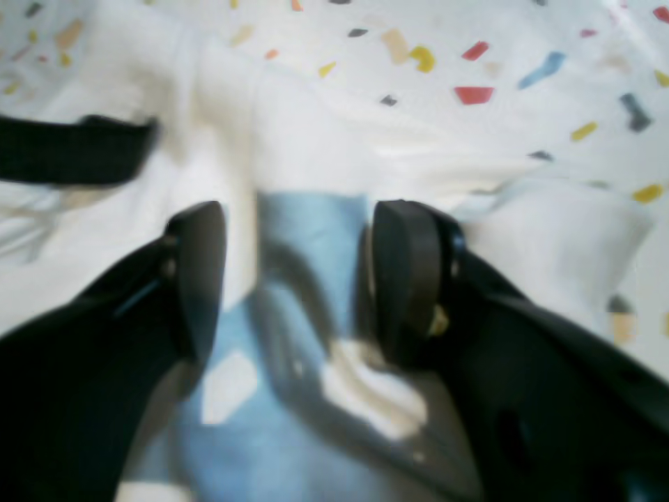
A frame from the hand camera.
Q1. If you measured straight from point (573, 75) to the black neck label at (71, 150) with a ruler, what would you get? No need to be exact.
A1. The 3D distance between point (573, 75) and the black neck label at (71, 150) comes to 19 cm.

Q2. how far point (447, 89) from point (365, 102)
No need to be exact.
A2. The distance separating point (447, 89) and point (365, 102) is roughly 3 cm.

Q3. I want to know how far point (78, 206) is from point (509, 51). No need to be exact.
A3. The real-world distance between point (78, 206) and point (509, 51) is approximately 18 cm.

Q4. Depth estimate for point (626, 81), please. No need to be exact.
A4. The depth of point (626, 81) is 13 cm.

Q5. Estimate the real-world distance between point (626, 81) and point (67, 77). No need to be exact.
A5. Taking depth into account, point (626, 81) and point (67, 77) are 23 cm apart.

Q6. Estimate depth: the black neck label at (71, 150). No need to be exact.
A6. From the lens, the black neck label at (71, 150) is about 15 cm away.

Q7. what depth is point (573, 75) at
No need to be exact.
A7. From the lens, point (573, 75) is about 14 cm away.

